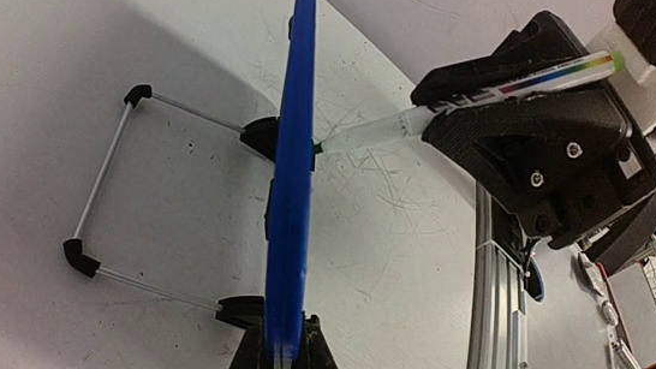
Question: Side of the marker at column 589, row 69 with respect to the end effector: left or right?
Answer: Right.

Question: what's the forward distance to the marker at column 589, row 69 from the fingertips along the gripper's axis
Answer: 6.2 cm.

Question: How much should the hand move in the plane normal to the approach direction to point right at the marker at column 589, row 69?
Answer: Right 11.5 cm, up 5.4 cm.

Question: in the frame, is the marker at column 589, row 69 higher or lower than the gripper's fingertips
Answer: Higher.

